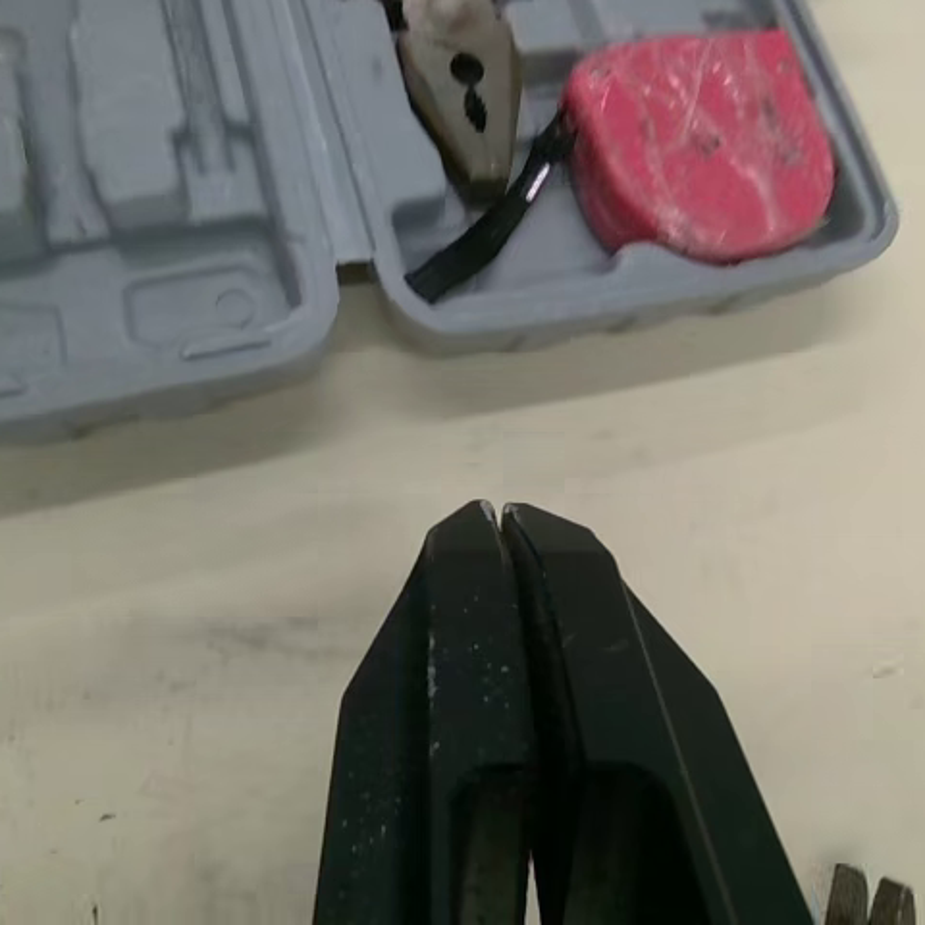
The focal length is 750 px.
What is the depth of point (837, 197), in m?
0.174
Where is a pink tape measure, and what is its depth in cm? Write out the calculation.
Position in the image: (692, 139)
Endpoints: (598, 52), (623, 245)
Apparent size = sqrt((623 - 598)**2 + (245 - 52)**2) = 195 px
True size ~ 4.4 cm
Distance from the camera = focal length * true size / apparent size = 750 * 4.4 / 195 = 16.9 cm
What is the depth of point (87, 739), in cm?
14.1
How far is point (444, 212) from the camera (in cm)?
16.7
